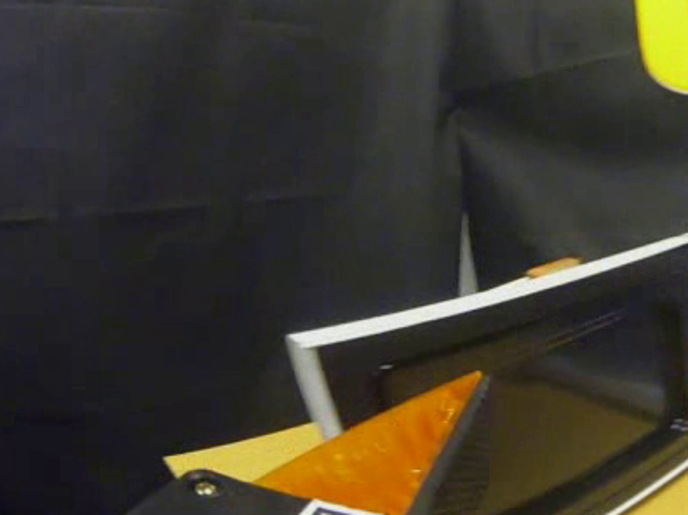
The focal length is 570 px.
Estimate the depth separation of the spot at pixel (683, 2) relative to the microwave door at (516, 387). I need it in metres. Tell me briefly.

0.394 meters more distance.

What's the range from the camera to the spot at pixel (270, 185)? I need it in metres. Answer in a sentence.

It's 1.064 meters away.

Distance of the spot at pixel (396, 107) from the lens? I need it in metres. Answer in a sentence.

The camera is 1.151 meters from the spot at pixel (396, 107).

